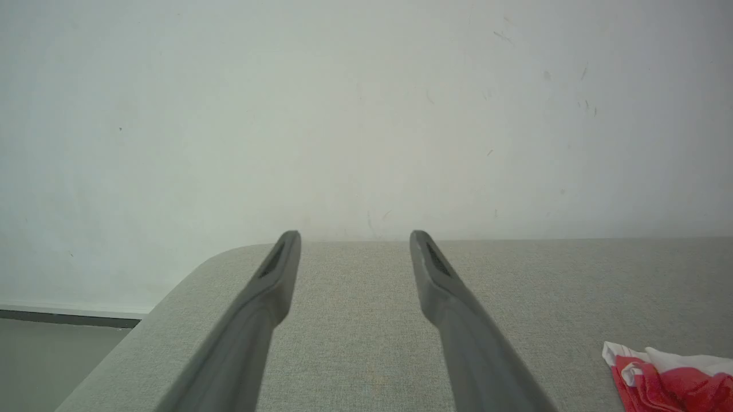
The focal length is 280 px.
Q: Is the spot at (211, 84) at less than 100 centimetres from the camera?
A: yes
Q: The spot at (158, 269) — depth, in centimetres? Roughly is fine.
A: 75 centimetres
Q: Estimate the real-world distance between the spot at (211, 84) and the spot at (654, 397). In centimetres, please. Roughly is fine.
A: 70 centimetres
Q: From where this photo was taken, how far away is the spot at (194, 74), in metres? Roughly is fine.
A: 0.52 metres
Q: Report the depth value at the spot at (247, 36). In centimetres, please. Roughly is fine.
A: 49 centimetres
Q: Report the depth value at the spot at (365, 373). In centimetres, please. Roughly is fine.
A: 25 centimetres
